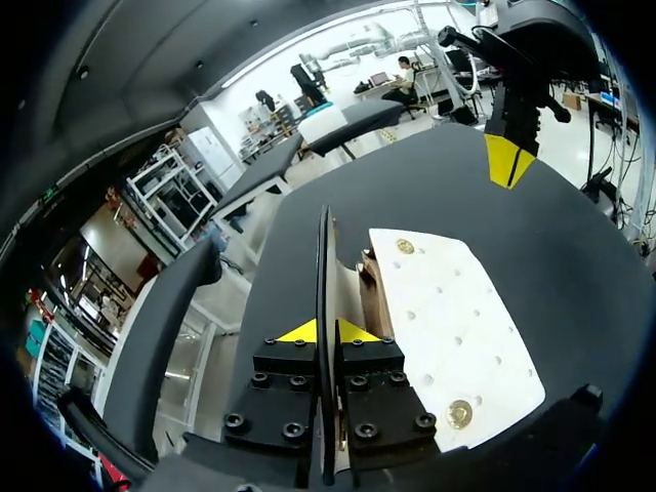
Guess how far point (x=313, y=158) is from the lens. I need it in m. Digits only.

4.45

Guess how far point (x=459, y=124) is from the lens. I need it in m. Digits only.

0.55

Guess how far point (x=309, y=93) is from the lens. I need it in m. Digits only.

3.83

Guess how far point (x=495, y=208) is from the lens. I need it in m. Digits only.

0.27

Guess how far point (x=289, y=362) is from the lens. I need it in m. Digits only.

0.07

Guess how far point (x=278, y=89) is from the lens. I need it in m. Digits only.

4.20

